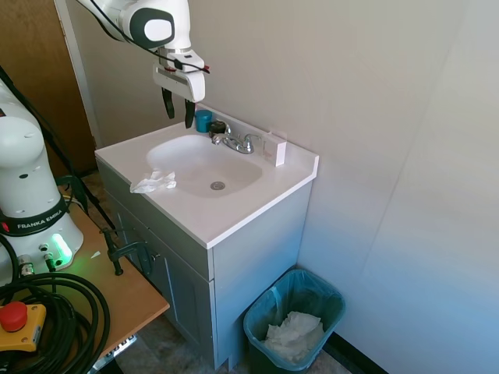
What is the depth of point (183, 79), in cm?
81.7
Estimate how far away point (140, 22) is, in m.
0.671
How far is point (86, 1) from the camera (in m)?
0.678
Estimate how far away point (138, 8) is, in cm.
66.9
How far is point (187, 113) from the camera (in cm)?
87.4
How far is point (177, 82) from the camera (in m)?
0.835
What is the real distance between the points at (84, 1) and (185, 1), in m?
0.222
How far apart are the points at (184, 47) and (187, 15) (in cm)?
7.5
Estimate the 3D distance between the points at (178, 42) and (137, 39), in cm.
11.4
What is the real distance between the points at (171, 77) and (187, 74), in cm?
8.9
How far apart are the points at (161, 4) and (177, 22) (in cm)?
5.2
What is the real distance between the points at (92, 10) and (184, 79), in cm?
24.9
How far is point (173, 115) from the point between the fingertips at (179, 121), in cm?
4.0
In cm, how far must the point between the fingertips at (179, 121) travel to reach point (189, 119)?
5.8
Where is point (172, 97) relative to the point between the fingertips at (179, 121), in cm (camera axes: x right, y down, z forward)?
-1.9, -7.1, -1.0
